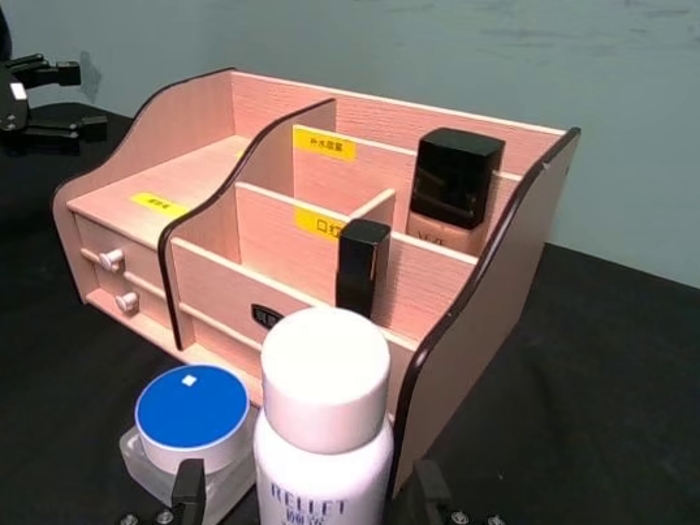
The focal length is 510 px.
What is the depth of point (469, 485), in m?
0.263
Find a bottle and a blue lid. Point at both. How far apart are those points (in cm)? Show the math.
Bottle: pixel (323, 443), depth ~ 13.9 cm
Blue lid: pixel (193, 404), depth ~ 24.2 cm
Difference in the image plane ~ 5.4 cm
Depth difference = 24.2 - 13.9 = 10.3 cm
Distance = sqrt(difference in the image plane**2 + depth difference**2) = sqrt(5.4**2 + 10.3**2) = 11.6 cm
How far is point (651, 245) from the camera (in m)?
0.424
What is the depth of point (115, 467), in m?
0.276
